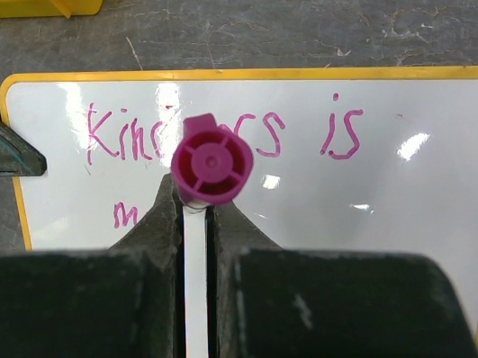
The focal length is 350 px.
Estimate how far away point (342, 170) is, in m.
0.17
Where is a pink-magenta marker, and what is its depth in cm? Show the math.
Location: (212, 162)
Edges: (175, 152), (249, 175)
Apparent size = sqrt((249 - 175)^2 + (175 - 152)^2) = 77 px
Physical size: about 1.5 cm
Distance from the camera = focal length * physical size / apparent size = 350 * 1.5 / 77 = 6.8 cm
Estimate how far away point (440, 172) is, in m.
0.16
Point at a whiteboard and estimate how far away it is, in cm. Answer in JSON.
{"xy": [376, 165], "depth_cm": 16.7}
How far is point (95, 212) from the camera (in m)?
0.24
